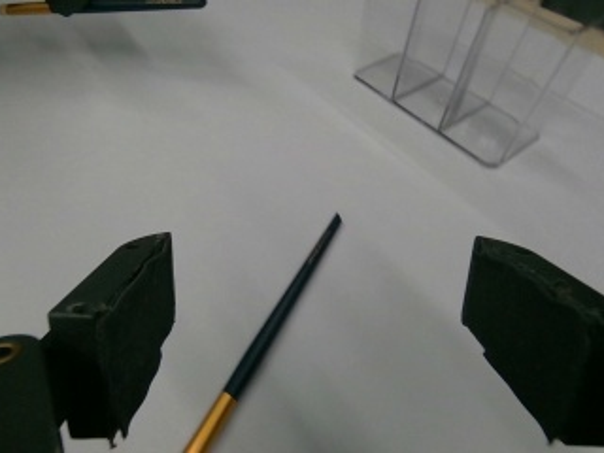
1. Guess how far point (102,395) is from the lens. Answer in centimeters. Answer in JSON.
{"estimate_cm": 6.5}
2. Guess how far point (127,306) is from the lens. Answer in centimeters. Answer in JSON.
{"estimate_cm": 7.0}
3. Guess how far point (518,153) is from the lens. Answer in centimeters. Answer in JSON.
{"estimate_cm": 26.7}
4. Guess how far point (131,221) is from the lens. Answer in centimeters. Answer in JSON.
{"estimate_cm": 21.9}
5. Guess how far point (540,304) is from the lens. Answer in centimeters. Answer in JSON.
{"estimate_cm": 7.8}
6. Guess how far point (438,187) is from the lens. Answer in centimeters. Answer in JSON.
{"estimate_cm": 24.4}
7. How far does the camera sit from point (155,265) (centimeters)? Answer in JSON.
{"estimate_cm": 8.3}
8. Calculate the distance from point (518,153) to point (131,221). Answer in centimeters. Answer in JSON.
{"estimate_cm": 23.9}
